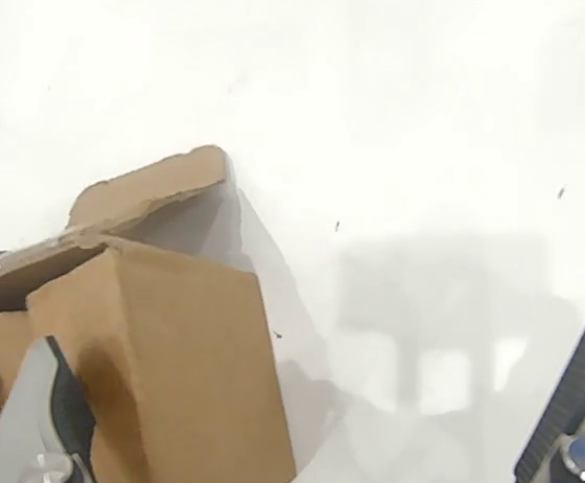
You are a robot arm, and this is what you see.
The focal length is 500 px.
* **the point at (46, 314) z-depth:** 13.8 cm
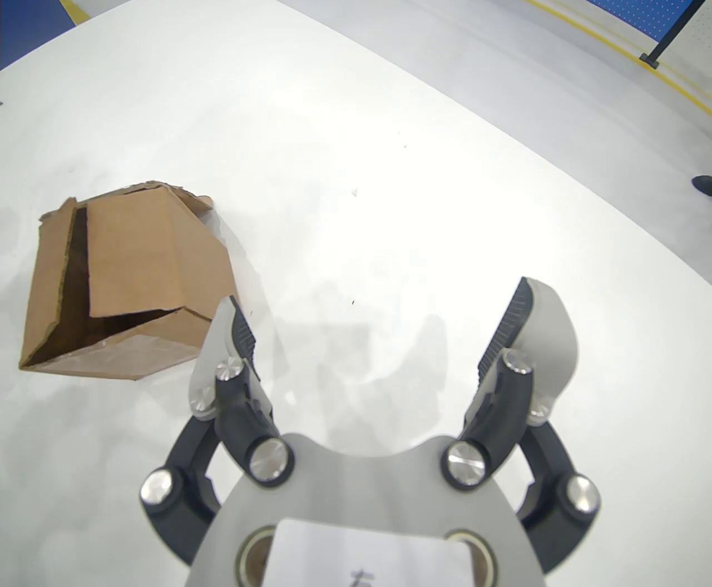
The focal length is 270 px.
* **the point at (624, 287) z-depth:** 23.4 cm
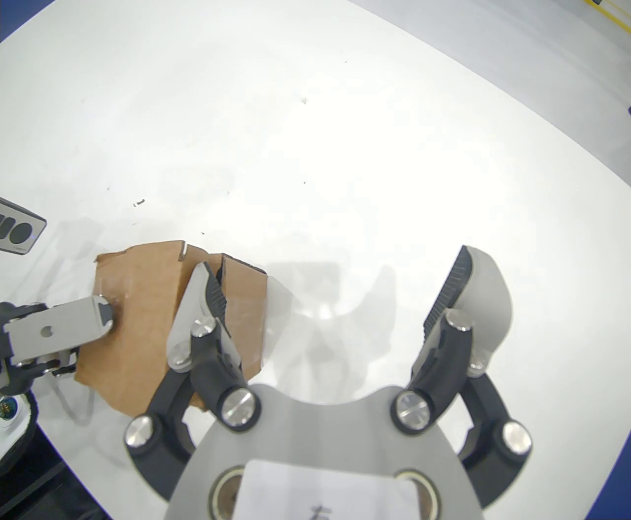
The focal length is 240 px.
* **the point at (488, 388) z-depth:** 7.2 cm
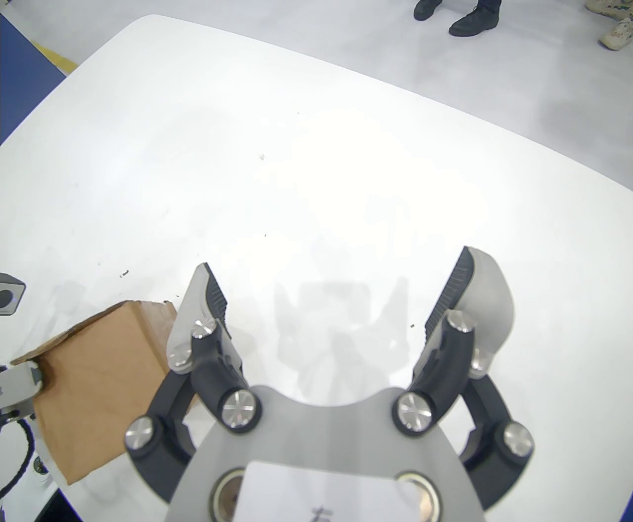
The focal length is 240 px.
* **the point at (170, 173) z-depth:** 30.3 cm
